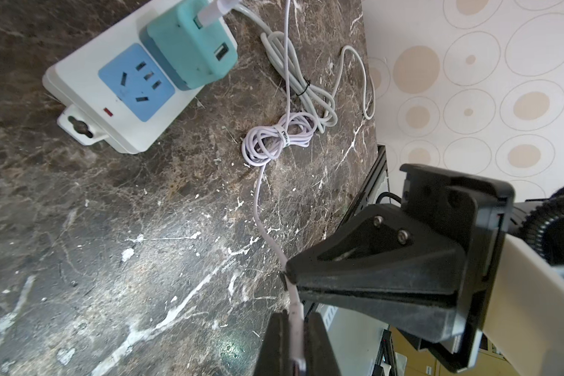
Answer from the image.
Input: What two moves in the plane normal to the approach direction would put the TCP in line with the teal adapter at column 192, row 44? Measure in cm. Return JSON. Count right and down as positive.
Output: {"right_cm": -5.8, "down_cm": -9.0}
Input: where's the power strip at column 72, row 78 from the tool tip, lateral vertical and depth
Measure in cm. Return JSON. Count right and down and forward as positive.
Output: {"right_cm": -11.7, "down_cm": -7.6, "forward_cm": 7.8}
Input: How far must the jaws travel forward to reach the level of the teal adapter at column 192, row 44? Measure in cm. Return JSON.
Output: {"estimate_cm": 9.7}
